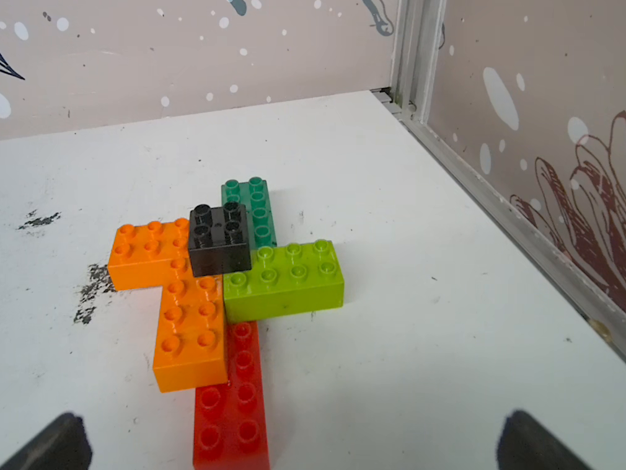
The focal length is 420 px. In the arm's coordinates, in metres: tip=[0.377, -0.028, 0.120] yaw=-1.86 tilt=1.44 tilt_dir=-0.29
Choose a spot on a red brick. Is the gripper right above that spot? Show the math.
Red brick: at (229, 421)
Where the gripper would land: below the picture
Gap right in the picture ≈ -0.031 m
Gap up in the picture ≈ 0.051 m
Picture right, in the arm's axes = (cos(yaw), sin(yaw)) = (cos(-1.86), sin(-1.86)) = (-0.285, -0.958)
Picture up, in the arm's axes = (-sin(yaw), cos(yaw)) = (0.958, -0.285)
Move = gap right * picture right + gap up * picture up = -0.031 * (-0.285, -0.958) + 0.051 * (0.958, -0.285) = (0.058, 0.015) m
New position = tip + move = (0.377, -0.028) + (0.058, 0.015) = (0.435, -0.013) m
Length of the move = sqrt(0.058^2 + 0.015^2) = 0.060 m
Lined up (within 0.02 m)? 0.060 >= 0.02, so no
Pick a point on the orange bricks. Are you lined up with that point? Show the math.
Orange bricks: at (192, 337)
Where the gripper would land: below the picture
Gap right in the picture ≈ -0.050 m
Gap up in the picture ≈ 0.077 m
Picture right, in the arm's axes = (cos(yaw), sin(yaw)) = (cos(-1.86), sin(-1.86)) = (-0.285, -0.958)
Picture up, in the arm's axes = (-sin(yaw), cos(yaw)) = (0.958, -0.285)
Move = gap right * picture right + gap up * picture up = -0.050 * (-0.285, -0.958) + 0.077 * (0.958, -0.285) = (0.088, 0.026) m
New position = tip + move = (0.377, -0.028) + (0.088, 0.026) = (0.465, -0.002) m
Length of the move = sqrt(0.088^2 + 0.026^2) = 0.092 m
Lined up (within 0.02 m)? 0.092 >= 0.02, so no
